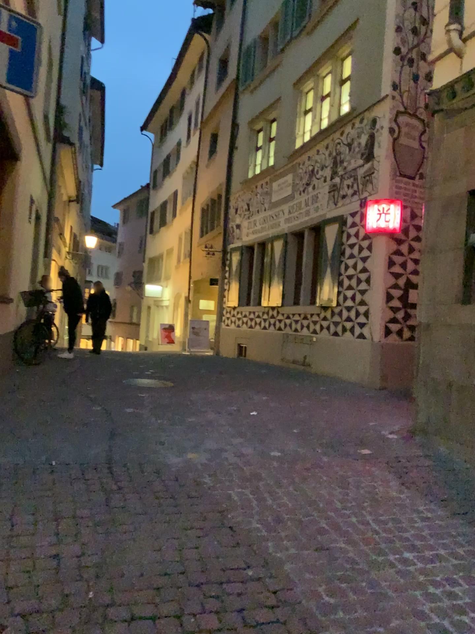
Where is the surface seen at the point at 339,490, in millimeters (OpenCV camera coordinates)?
(725, 1276, 3715)

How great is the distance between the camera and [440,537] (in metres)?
3.10

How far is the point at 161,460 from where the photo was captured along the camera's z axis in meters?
3.93

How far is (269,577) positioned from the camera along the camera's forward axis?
8.27 feet

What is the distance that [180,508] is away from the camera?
3.17 m

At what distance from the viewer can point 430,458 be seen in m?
4.69

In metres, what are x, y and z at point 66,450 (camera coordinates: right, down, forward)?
(-1.25, 1.04, 3.87)

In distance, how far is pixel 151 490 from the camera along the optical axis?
132 inches

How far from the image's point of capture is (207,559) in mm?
2602

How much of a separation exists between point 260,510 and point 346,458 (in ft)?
4.85

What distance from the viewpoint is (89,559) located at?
8.03 ft

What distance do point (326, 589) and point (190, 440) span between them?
88.7 inches

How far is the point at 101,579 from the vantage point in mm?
2305

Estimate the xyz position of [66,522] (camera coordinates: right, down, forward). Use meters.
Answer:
(-0.90, 1.12, 2.78)
